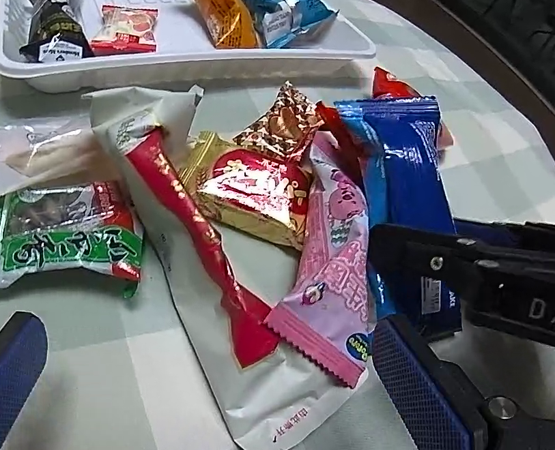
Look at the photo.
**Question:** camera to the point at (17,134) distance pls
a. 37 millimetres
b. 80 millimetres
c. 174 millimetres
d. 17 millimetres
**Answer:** c

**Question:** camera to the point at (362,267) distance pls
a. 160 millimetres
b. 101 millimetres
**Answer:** a

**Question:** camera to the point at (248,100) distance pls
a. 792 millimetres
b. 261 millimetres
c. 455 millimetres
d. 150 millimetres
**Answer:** b

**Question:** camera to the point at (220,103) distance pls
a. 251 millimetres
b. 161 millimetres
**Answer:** a

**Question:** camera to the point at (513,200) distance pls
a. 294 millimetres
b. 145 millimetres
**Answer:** a

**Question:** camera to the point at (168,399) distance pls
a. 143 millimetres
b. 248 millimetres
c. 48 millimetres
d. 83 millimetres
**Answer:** a

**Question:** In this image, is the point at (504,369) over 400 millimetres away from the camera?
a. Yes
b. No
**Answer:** b

